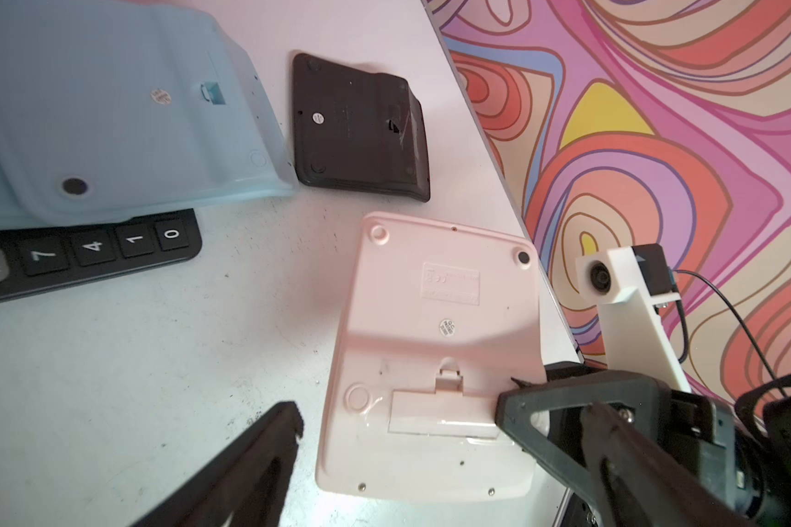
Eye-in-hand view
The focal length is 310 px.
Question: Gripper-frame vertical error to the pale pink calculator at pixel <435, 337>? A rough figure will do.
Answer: Down by 2 cm.

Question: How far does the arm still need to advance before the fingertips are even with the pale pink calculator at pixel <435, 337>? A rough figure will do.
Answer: 6 cm.

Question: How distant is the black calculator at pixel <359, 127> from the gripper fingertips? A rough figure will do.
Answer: 26 cm.

